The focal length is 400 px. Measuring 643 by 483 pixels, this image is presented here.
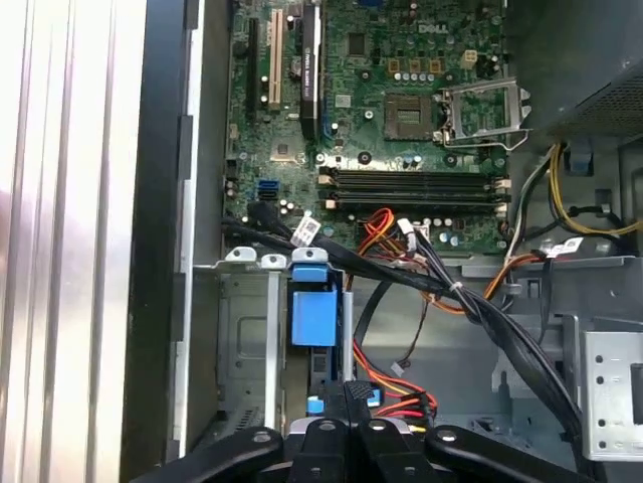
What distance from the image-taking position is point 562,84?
28.1 centimetres

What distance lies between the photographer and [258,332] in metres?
0.348

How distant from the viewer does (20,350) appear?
0.350 meters

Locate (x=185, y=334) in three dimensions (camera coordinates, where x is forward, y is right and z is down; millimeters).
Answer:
(185, -62, 41)

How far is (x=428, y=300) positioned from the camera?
333 millimetres

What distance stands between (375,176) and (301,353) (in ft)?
0.609

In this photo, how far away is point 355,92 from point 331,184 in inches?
3.59

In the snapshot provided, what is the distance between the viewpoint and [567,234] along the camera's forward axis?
0.346m

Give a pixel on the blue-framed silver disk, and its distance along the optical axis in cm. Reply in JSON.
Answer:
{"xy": [312, 313], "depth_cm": 19.6}

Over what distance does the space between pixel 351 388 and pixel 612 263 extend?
16.8 centimetres

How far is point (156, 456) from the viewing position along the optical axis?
0.174m

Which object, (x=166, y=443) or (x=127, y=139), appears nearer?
(x=166, y=443)

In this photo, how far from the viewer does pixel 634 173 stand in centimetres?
34.3

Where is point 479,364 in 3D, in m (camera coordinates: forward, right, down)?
(0.350, 0.142, 0.105)

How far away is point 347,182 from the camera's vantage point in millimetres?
333

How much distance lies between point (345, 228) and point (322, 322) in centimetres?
15.5

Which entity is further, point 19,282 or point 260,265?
point 19,282

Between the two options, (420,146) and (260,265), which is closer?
(260,265)
